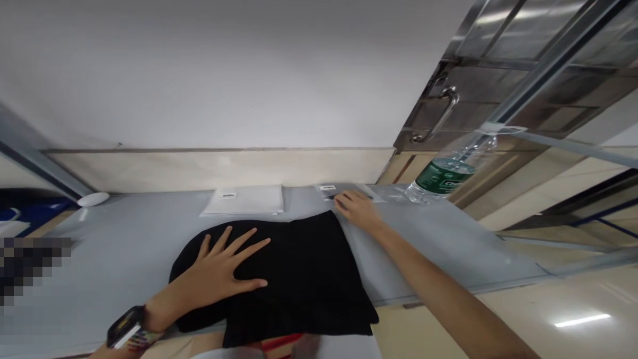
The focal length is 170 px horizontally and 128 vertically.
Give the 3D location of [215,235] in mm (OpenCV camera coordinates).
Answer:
(-240, 170, 369)

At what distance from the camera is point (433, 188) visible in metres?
0.53

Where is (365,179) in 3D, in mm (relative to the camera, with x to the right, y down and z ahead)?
(165, 1, 636)

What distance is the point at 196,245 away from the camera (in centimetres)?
33.6

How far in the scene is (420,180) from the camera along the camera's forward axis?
21.41 inches

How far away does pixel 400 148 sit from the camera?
0.91 m

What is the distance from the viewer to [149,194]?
484 mm

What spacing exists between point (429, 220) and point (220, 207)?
60.5 centimetres

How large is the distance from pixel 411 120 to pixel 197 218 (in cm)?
85.9

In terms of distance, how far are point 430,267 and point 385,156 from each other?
37.3 centimetres

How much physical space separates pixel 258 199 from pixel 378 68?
1.877ft

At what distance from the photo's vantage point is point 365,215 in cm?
41.8

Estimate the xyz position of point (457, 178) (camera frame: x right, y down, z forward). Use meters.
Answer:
(0.363, -0.006, 0.485)

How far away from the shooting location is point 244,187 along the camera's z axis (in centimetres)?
52.0

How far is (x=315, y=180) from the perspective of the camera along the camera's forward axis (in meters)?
0.58

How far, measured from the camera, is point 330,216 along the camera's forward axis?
1.503ft

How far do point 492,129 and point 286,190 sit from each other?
55.0 cm
